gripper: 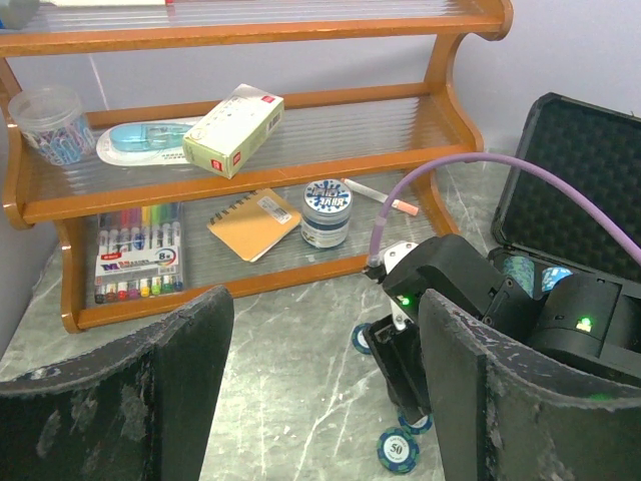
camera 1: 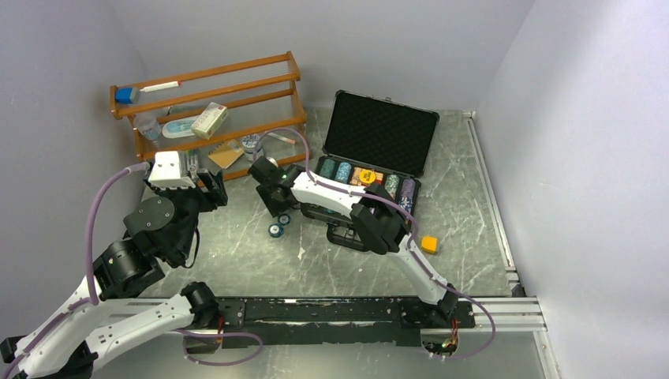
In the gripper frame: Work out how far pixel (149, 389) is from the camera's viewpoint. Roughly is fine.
3 inches
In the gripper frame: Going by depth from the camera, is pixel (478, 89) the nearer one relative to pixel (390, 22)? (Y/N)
N
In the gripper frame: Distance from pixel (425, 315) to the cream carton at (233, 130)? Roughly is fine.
14 inches
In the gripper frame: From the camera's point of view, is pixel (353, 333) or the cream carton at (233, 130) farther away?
pixel (353, 333)
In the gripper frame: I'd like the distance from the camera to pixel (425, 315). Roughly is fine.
5 inches
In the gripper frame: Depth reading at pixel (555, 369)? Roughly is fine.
3 inches
